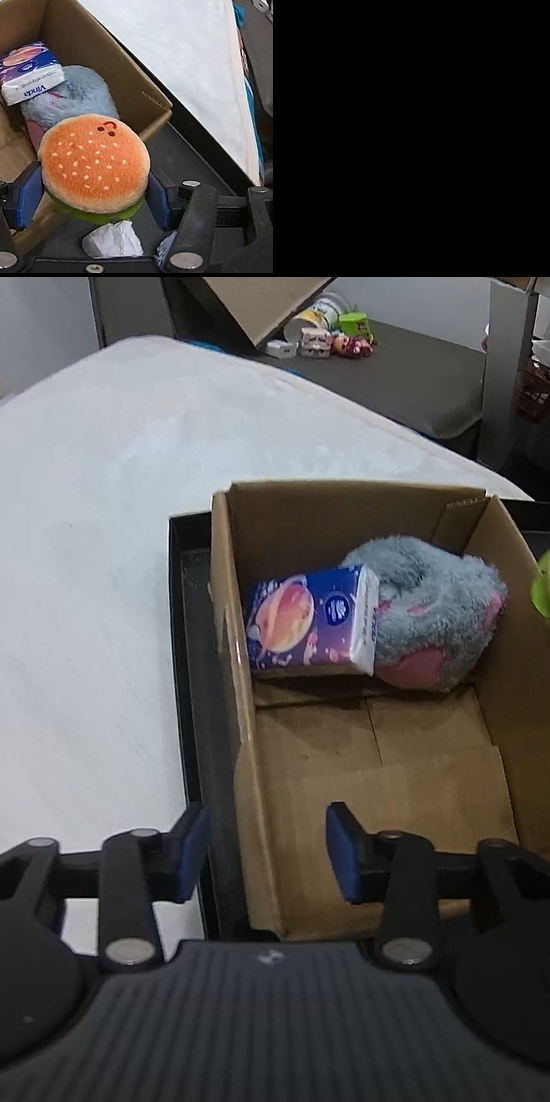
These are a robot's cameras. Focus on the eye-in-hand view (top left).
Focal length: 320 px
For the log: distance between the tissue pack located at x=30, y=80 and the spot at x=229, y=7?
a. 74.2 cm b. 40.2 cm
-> b. 40.2 cm
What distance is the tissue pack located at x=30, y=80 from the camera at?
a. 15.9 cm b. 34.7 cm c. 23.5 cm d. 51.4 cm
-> c. 23.5 cm
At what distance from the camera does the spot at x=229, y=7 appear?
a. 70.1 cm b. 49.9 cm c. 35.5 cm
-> b. 49.9 cm
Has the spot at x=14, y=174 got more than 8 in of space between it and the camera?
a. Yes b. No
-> a. Yes
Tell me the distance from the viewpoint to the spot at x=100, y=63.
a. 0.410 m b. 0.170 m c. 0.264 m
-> c. 0.264 m
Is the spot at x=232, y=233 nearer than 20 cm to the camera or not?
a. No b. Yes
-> a. No
